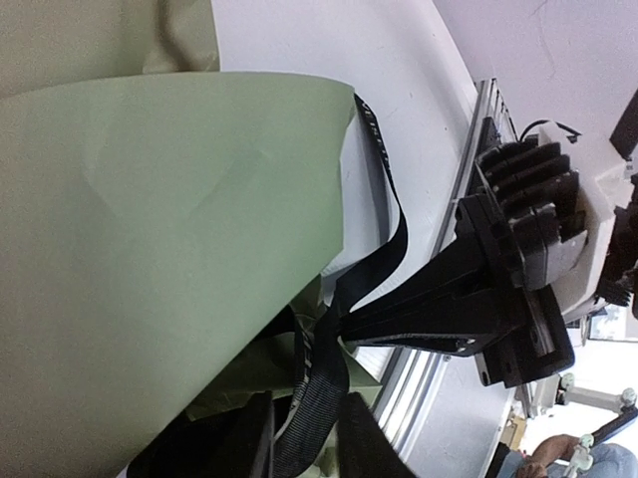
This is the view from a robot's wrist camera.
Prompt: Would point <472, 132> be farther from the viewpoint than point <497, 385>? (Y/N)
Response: N

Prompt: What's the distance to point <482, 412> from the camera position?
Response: 47.6 centimetres

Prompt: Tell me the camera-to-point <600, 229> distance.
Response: 6.4 centimetres

